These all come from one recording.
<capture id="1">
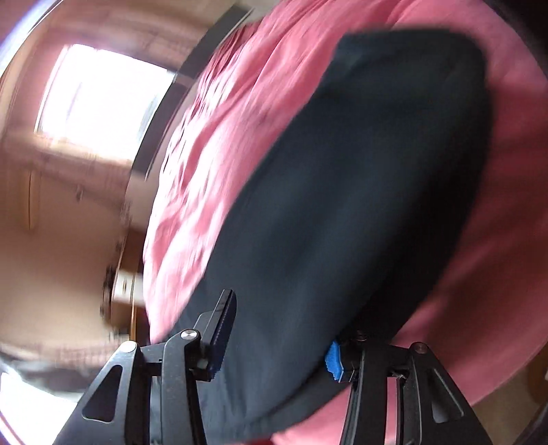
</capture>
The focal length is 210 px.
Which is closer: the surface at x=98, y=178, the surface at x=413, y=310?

I'd say the surface at x=413, y=310.

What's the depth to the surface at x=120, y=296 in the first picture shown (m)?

Roughly 1.29m.

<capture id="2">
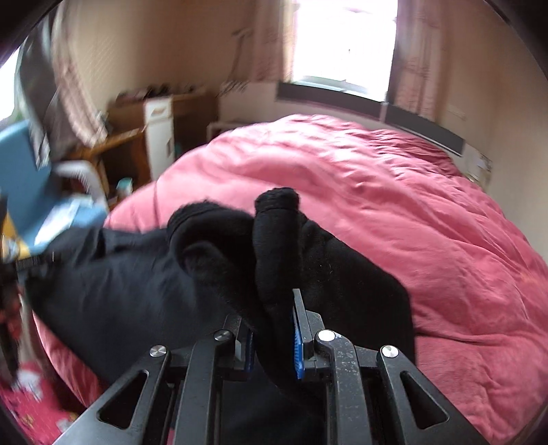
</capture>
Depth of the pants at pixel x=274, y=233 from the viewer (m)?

Somewhere near 0.13m.

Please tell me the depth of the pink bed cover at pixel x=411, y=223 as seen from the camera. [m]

Roughly 0.36m.

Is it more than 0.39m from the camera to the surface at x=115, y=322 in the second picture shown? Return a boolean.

false

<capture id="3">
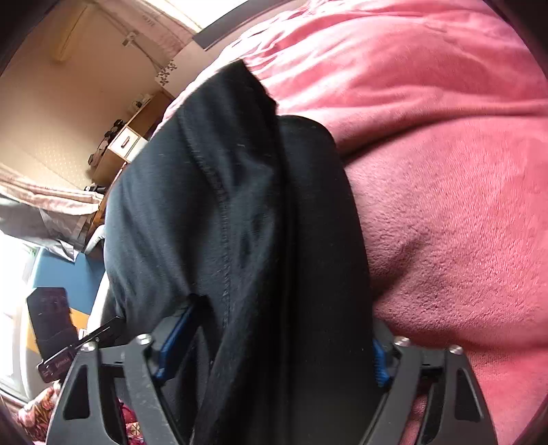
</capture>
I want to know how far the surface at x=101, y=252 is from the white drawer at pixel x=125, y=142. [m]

Around 0.82m.

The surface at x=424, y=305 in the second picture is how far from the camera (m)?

The surface at x=424, y=305 in the second picture sits about 0.24m away.

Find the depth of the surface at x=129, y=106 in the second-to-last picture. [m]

1.01m, roughly.

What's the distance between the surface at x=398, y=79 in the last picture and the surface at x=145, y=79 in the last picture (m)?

My estimate is 2.31m.

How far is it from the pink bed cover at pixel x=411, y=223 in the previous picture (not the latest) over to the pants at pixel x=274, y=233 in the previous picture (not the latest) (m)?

I get 0.37m.

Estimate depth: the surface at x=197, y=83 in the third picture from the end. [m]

Estimated at 1.28m.

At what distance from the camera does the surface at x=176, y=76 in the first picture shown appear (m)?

I'd estimate 1.19m.

